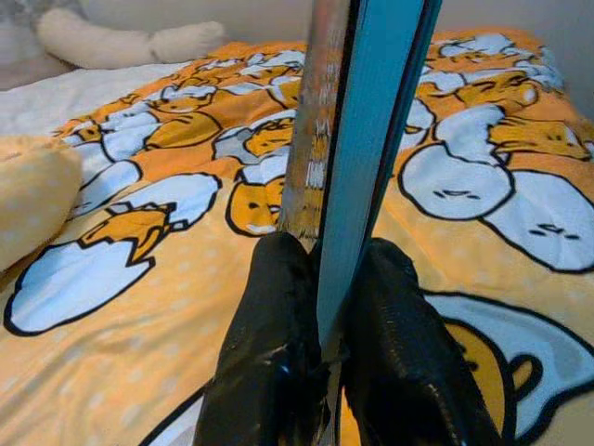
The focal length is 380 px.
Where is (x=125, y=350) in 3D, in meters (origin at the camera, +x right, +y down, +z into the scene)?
(-0.123, 0.095, 0.275)

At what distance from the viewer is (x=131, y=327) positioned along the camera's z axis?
0.29 m

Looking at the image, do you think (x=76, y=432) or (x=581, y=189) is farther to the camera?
(x=581, y=189)

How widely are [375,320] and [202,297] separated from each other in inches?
10.14

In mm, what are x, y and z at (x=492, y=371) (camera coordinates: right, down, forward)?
(117, 89, 221)

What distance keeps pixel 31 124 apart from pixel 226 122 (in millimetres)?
595

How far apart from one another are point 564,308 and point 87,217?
1.534 ft

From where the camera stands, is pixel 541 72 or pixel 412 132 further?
pixel 541 72

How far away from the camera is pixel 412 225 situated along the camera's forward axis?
1.095ft

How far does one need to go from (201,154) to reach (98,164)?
0.16 metres

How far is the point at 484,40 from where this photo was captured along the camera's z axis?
2.961 ft

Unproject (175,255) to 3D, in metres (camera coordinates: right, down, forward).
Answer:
(-0.113, 0.033, 0.359)

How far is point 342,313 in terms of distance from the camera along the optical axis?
0.248 ft

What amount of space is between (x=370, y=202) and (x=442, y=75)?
2.476 feet

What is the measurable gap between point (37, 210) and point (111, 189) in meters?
0.12

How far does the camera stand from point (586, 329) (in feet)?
0.79

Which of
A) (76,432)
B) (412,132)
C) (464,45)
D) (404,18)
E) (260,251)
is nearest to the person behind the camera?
(404,18)

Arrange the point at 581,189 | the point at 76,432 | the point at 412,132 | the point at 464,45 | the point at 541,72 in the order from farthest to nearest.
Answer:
the point at 464,45 → the point at 541,72 → the point at 412,132 → the point at 581,189 → the point at 76,432

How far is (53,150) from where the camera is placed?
1.422 feet

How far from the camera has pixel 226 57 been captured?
1182 millimetres

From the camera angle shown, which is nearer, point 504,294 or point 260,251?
point 260,251

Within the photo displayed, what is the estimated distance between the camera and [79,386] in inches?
10.18

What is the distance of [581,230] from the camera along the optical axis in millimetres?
317
